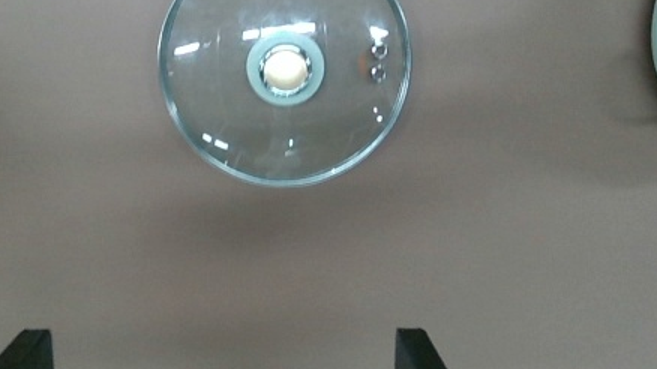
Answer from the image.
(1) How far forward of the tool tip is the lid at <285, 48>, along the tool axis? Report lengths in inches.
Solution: 15.1 in
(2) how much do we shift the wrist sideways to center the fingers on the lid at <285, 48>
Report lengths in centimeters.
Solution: right 3.1 cm
